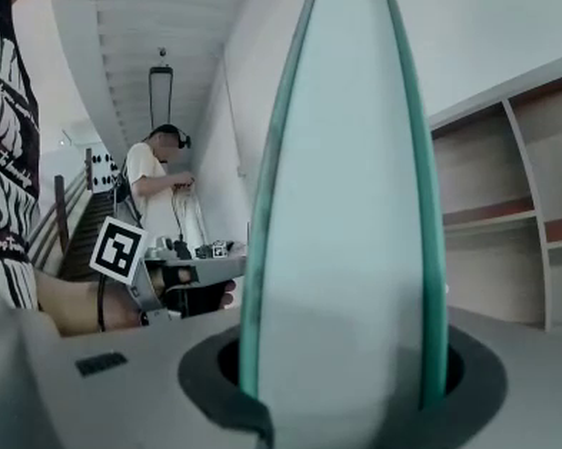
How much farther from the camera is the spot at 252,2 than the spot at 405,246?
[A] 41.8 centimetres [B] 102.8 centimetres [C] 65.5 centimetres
B
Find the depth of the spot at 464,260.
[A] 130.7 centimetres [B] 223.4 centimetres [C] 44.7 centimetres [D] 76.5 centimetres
C
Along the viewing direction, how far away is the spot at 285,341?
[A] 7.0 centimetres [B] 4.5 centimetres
A
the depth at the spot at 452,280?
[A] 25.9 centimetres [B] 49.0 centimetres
B
